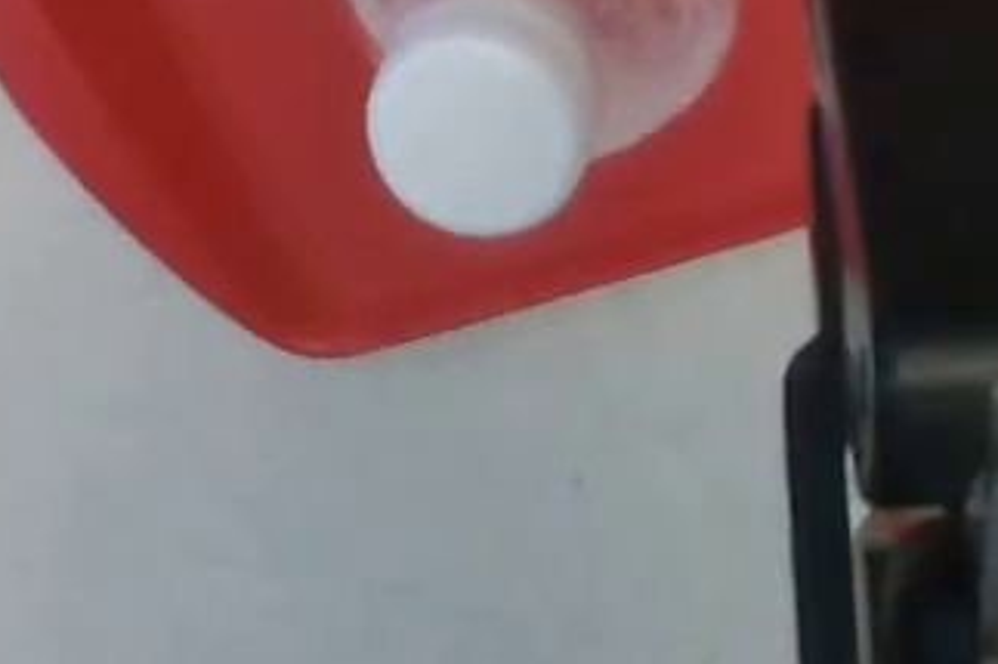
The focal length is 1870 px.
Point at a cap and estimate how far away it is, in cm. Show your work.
Location: (474, 131)
Edges: (369, 112), (591, 112)
Size in the image = 591 - 369 = 222 px
Real size: about 3.1 cm
Distance from the camera = focal length * real size / size in the image = 1870 * 3.1 / 222 = 26.1 cm
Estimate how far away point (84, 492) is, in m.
0.59
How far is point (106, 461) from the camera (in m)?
0.58
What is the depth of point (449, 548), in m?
0.60
